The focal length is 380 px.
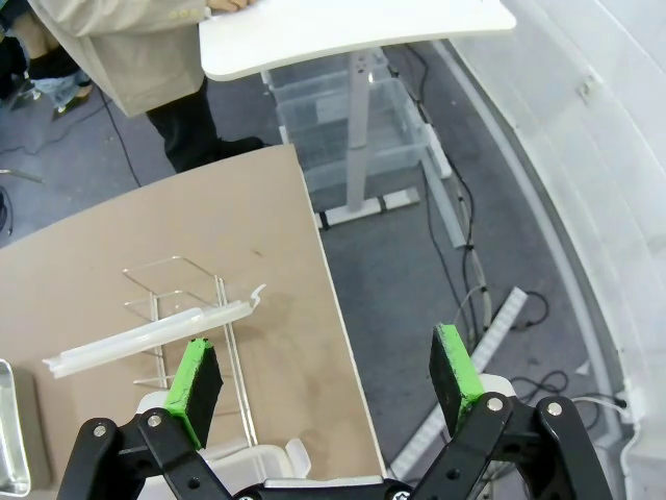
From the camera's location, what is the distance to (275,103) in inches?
64.35

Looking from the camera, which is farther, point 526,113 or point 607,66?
point 526,113

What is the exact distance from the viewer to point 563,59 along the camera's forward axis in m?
1.002

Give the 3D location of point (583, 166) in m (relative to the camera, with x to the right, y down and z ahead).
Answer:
(0.888, -0.325, 1.113)

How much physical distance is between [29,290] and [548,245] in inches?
64.06

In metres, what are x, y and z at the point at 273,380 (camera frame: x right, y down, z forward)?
(-0.063, 0.129, 0.382)

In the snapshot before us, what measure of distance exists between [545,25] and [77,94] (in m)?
2.352

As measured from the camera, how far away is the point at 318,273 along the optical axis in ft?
1.372

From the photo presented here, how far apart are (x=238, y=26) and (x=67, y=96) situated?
185.7 cm

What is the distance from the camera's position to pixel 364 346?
4.162 ft

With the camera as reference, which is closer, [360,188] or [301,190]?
[301,190]

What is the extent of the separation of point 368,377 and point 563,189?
1027 millimetres

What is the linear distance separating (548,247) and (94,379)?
154.0 centimetres

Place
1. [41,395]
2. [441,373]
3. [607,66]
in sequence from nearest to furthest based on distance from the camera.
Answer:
[441,373] → [41,395] → [607,66]

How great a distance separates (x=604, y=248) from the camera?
111.7cm

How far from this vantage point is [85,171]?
1588 millimetres

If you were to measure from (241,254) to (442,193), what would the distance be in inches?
45.54

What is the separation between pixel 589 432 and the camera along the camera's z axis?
1103mm

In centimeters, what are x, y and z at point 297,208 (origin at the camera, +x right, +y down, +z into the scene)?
(-4.3, -5.8, 44.6)

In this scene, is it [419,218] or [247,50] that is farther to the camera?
[419,218]

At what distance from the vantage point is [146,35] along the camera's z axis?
599 mm

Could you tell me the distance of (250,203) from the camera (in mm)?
452

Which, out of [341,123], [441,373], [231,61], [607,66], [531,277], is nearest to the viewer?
[441,373]
